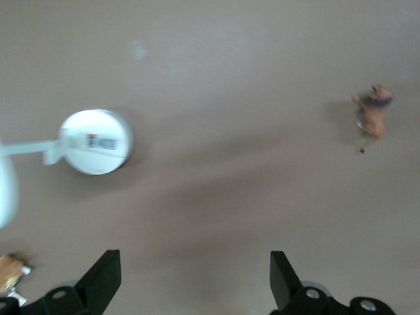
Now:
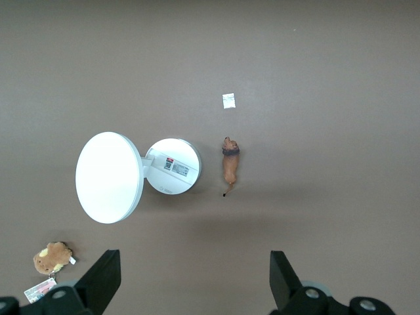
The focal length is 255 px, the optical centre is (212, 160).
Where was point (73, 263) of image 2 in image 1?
[27, 272]
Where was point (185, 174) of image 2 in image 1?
[114, 148]
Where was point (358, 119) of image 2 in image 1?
[292, 35]
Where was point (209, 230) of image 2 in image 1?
[161, 200]
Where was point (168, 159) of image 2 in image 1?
[89, 135]
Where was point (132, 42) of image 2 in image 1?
out of view
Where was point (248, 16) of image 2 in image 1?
out of view
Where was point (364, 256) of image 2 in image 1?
[328, 185]
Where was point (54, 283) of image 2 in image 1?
[19, 296]
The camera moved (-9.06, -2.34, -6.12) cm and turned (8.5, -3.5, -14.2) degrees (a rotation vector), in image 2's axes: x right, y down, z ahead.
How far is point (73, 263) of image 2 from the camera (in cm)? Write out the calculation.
Same point in image 1: (27, 272)
Lens distortion: small
Without the rotation = (27, 272) rotated by (-8.5, 3.5, 14.2) degrees = (12, 264)
Parallax in x = 12 − 73 = -61 px
Pixels from centre = 12 − 212 = -200 px
Depth = (focal length × move right − pixels from centre × move ahead) / parallax = (255 × (-9.06) − (-200) × (-6.12)) / (-61) = (-2310.3 − 1224) / (-61) = -3534.3 / (-61) = 57.9 cm
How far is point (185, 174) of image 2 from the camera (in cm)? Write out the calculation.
Same point in image 1: (114, 148)
Lens distortion: small
Without the rotation = (114, 148) rotated by (-8.5, 3.5, 14.2) degrees = (133, 164)
Parallax in x = 133 − 185 = -52 px
Pixels from centre = 133 − 212 = -79 px
Depth = (focal length × move right − pixels from centre × move ahead) / parallax = (255 × (-9.06) − (-79) × (-6.12)) / (-52) = (-2310.3 − 483.48) / (-52) = -2793.78 / (-52) = 53.7 cm
